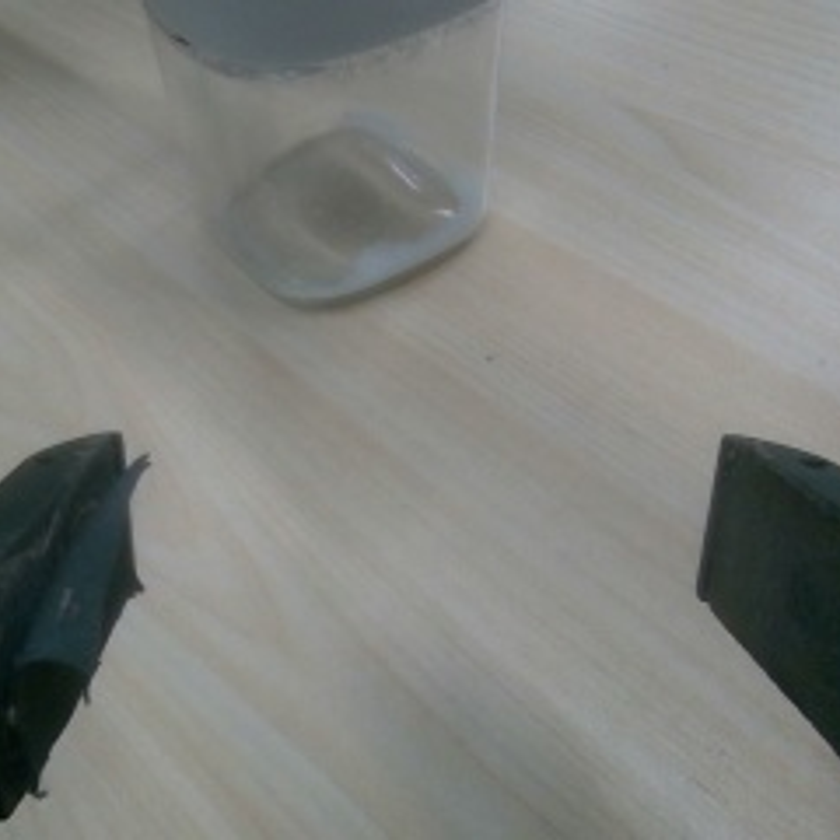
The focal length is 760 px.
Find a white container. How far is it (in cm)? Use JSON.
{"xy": [292, 113], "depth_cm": 25.6}
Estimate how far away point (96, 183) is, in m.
0.240
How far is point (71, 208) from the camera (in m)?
0.234
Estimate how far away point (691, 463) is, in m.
0.167
